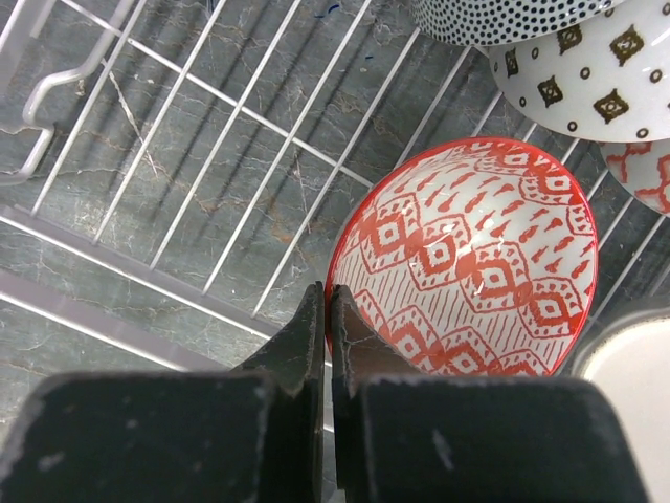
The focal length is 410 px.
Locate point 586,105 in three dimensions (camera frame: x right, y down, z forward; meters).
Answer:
(0.098, -0.057, 0.157)

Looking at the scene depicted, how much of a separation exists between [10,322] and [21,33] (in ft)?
0.49

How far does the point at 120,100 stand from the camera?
209 mm

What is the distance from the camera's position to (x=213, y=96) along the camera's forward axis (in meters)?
0.22

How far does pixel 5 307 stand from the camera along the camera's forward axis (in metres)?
0.22

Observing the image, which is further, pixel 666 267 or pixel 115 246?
pixel 666 267

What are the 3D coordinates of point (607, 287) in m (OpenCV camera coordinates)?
(0.198, 0.025, 0.294)

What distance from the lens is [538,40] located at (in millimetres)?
156

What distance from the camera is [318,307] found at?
0.12 m

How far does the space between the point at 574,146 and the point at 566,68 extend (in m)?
0.13

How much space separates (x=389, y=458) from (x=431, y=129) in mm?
234

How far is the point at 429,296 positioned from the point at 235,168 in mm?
125

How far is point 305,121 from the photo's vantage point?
0.23 m

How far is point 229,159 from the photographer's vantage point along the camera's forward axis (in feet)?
0.74

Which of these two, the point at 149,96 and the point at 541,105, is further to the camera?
the point at 149,96

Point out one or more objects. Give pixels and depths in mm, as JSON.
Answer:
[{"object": "red-and-white patterned bowl", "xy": [471, 262], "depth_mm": 194}]

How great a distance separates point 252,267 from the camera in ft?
0.79

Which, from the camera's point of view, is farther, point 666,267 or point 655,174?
point 666,267
